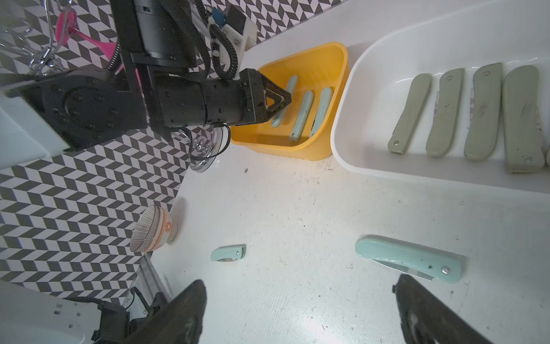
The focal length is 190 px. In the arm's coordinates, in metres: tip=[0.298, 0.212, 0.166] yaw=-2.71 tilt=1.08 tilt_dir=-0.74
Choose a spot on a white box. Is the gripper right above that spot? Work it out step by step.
White box: pixel (372, 104)
Going straight down, the gripper lands at: (377, 288)
Error right in the image ≈ 0.043 m, ignoring height (the point only appears left of the landing spot because of the viewpoint)
Error up in the image ≈ 0.228 m
Image right, in the arm's axes = (cos(yaw), sin(yaw)) = (cos(-2.71), sin(-2.71)) = (-0.908, -0.418)
Image up, in the arm's axes = (-sin(yaw), cos(yaw)) = (0.418, -0.908)
Move = error right × image right + error up × image up = 0.043 × (-0.908, -0.418) + 0.228 × (0.418, -0.908) = (0.056, -0.225) m
Goal = tip + move = (0.298, 0.212) + (0.056, -0.225) = (0.354, -0.013) m
Distance to move = √(0.056² + (-0.225)²) = 0.232 m
Lined up (within 0.02 m)? 0.232 ≥ 0.02, so no
